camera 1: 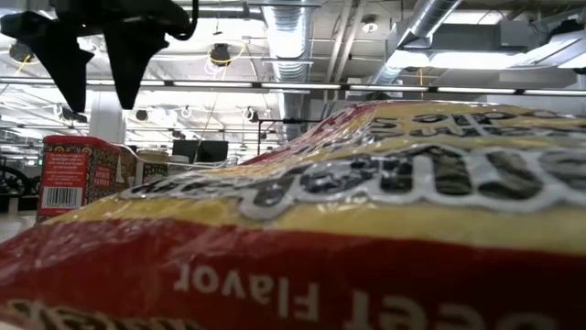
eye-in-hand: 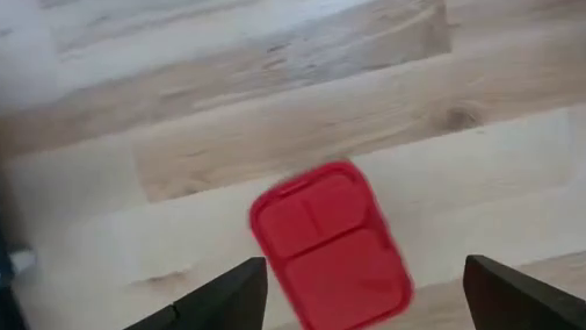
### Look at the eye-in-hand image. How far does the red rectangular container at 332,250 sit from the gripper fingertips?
about 1.4 in

